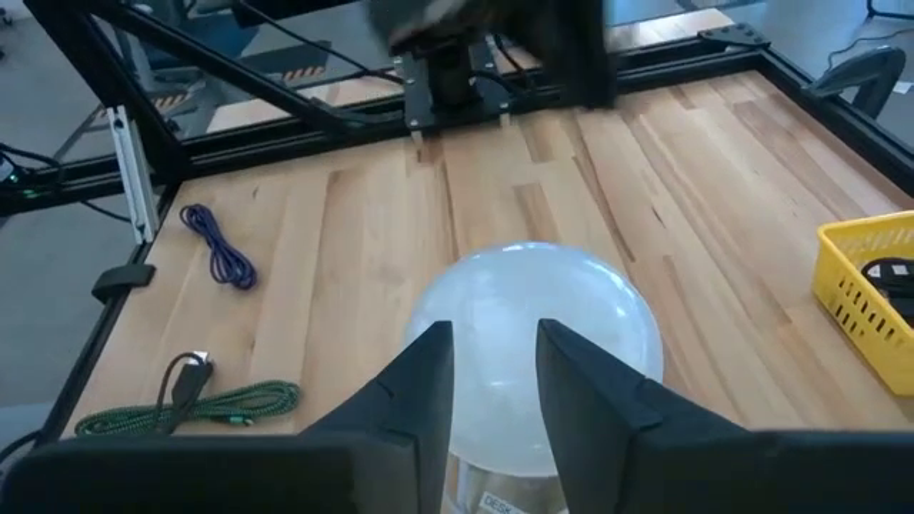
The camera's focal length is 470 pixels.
how far left-right is the yellow basket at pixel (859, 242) relative to the hand Answer: Right by 270 mm.
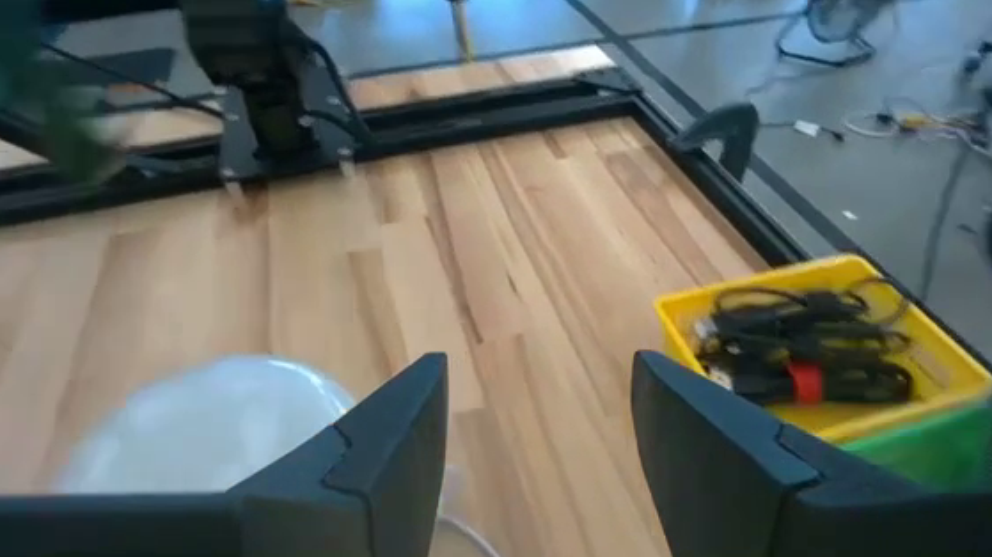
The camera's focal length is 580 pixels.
how far left-right is the green basket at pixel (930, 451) relative to the hand Answer: Right by 215 mm.
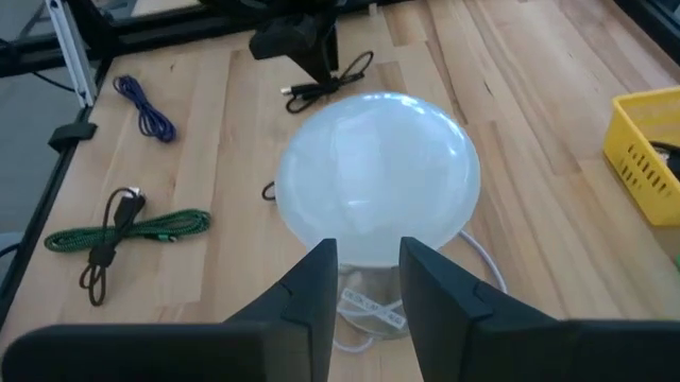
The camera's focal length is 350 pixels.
how far left-right is the yellow basket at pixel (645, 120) relative to the hand Answer: Right by 268 mm.
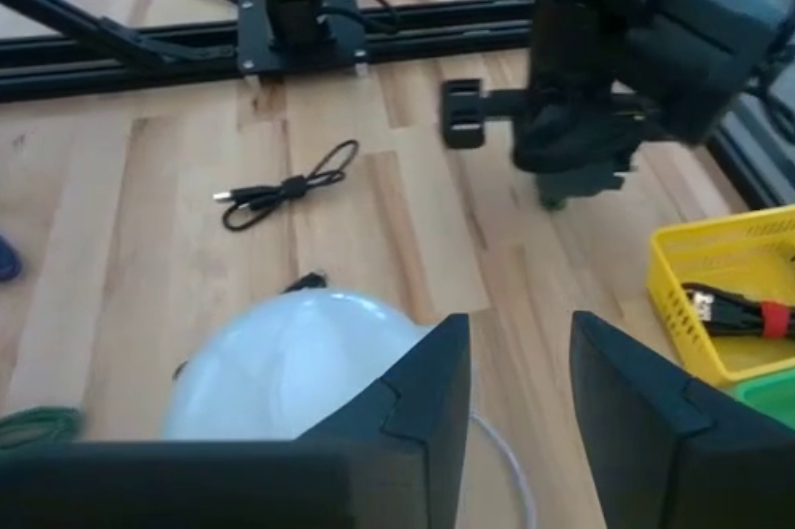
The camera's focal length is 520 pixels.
how far left-right is the yellow basket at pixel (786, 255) relative to the hand Answer: Right by 241 mm.
